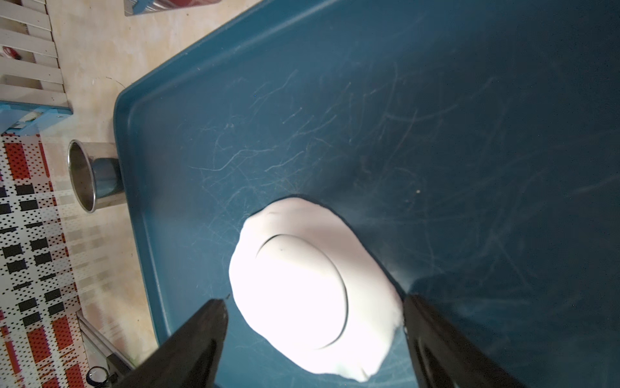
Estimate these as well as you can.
The lateral correction needed for the small steel cup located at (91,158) is to the left.
